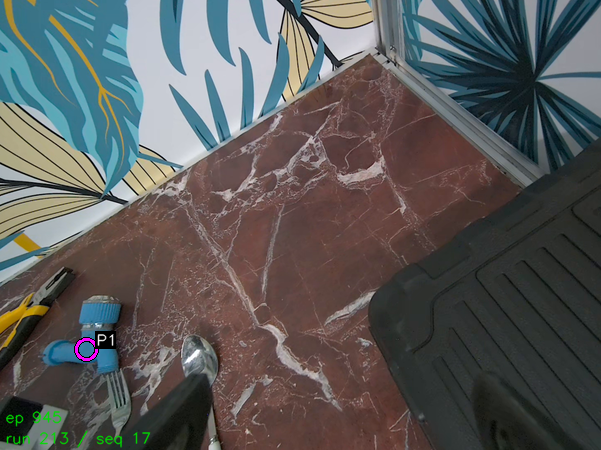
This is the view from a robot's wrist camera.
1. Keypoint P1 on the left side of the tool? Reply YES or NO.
YES
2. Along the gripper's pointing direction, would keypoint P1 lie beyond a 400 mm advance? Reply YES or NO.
NO
